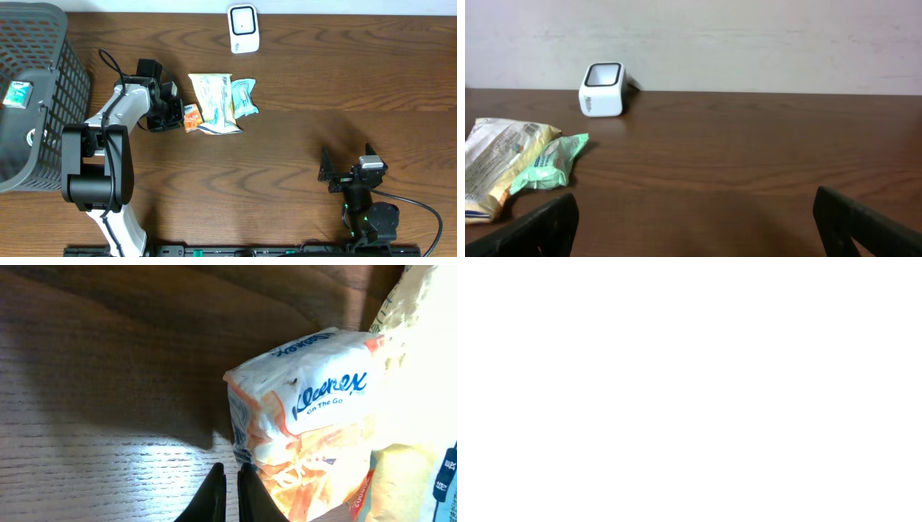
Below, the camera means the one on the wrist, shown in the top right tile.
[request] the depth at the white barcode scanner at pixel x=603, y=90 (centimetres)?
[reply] 47.0 cm
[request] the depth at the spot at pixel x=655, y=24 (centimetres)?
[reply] 52.9 cm
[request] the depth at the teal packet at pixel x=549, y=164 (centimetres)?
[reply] 31.2 cm
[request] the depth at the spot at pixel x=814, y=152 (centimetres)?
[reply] 38.3 cm
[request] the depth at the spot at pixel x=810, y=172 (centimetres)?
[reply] 34.1 cm
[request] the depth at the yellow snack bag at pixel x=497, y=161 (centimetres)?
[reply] 31.1 cm
